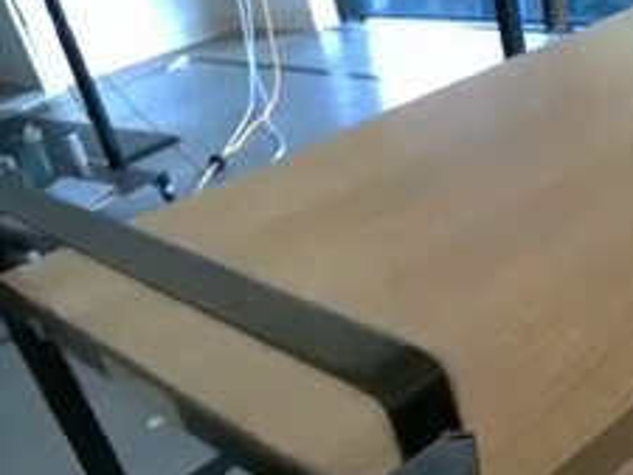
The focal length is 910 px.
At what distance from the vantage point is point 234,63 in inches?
177.26

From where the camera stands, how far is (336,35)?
455.8 cm

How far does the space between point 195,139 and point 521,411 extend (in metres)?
3.508

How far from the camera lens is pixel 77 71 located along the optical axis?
352.8cm

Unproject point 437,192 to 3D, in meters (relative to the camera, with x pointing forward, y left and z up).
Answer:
(0.270, -0.036, 0.013)

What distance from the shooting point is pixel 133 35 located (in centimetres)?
450.4

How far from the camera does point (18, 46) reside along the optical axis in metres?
4.340

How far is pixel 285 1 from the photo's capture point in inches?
172.79

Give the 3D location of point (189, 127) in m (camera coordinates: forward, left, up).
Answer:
(3.732, 0.449, 0.406)

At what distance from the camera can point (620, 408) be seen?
158 mm

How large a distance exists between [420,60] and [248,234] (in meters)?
3.663

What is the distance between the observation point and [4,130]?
3.873 m

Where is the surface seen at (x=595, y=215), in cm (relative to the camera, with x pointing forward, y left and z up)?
(23.1, -7.2, 0.6)

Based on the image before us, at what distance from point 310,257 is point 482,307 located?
0.198ft

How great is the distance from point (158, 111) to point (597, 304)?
3.924 meters

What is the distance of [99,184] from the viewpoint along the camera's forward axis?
11.324 feet
